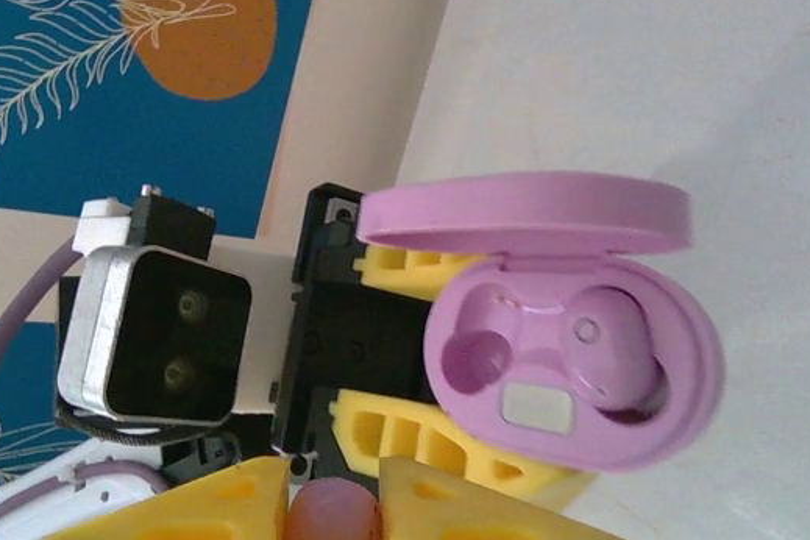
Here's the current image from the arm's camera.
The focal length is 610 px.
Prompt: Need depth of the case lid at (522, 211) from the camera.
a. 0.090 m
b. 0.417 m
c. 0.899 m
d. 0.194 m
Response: a

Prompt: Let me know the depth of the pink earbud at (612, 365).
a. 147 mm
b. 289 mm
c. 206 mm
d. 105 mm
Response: d

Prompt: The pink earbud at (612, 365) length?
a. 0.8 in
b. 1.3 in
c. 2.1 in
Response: a

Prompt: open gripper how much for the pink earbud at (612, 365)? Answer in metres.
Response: 0.015 m

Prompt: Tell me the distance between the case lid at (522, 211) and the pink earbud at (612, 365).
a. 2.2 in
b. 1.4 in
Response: b

